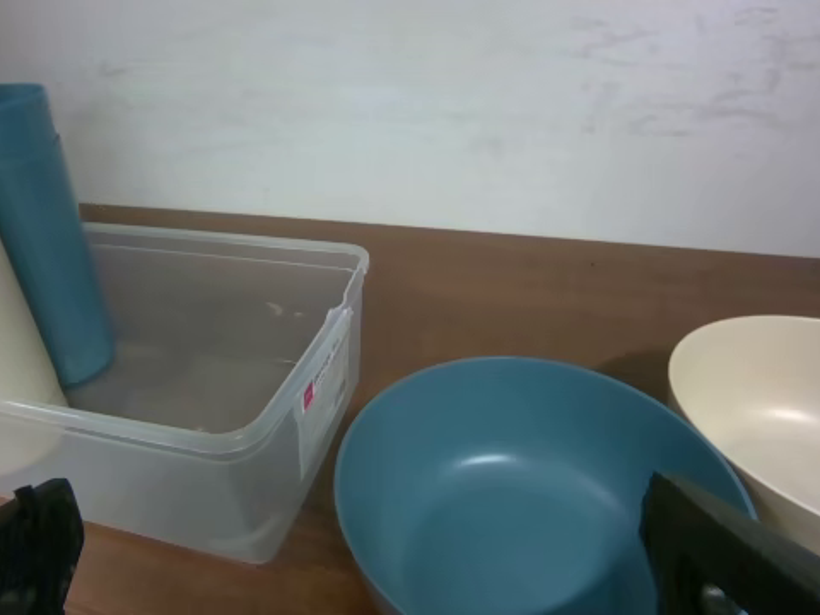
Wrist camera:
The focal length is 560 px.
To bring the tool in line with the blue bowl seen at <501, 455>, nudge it right.
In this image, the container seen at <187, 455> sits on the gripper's left.
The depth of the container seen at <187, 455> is 22.5 cm.
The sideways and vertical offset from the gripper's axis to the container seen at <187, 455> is 6.6 cm to the left and 7.8 cm down.
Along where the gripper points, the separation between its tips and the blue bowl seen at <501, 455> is 17.6 cm.
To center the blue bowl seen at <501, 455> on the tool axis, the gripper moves 8.5 cm to the right and 13.4 cm down.
